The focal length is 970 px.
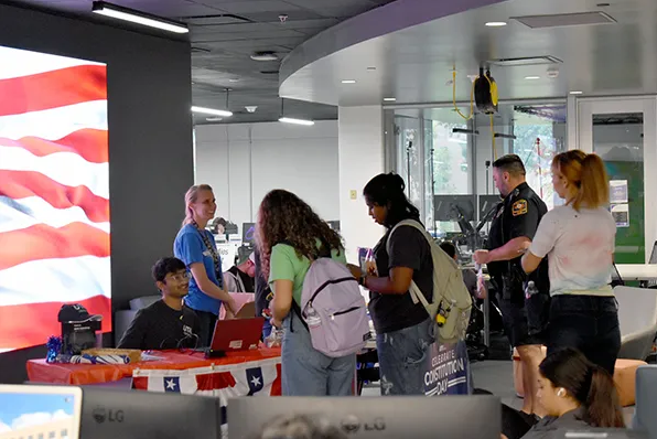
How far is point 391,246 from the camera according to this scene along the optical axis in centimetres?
452

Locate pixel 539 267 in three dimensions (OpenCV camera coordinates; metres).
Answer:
(1.16, 0.26, 5.33)

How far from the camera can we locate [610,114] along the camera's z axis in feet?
45.4

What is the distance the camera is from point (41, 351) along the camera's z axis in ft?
24.8

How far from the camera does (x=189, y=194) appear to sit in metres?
6.01

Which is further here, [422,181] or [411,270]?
[422,181]

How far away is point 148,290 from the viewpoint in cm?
881

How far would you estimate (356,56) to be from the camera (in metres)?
9.35

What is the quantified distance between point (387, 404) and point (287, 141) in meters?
20.1

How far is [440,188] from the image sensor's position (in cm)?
1569

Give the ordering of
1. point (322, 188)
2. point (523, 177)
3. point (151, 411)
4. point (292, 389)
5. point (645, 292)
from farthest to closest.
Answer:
point (322, 188) → point (645, 292) → point (523, 177) → point (292, 389) → point (151, 411)

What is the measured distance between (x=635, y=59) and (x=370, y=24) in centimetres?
327

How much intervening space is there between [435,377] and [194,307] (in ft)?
6.04

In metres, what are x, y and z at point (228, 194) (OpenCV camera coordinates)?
(-2.28, -0.57, 22.14)

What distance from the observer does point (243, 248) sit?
1550 cm

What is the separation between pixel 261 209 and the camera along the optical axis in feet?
13.9

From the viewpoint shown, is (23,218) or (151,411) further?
(23,218)

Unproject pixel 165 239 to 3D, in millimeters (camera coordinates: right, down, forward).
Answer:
(-1525, 191, 9072)

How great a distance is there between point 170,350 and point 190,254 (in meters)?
0.89

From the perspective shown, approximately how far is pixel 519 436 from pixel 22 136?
502 centimetres

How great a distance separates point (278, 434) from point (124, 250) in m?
7.08

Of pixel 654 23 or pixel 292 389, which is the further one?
pixel 654 23

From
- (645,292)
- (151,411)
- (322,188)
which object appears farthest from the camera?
(322,188)
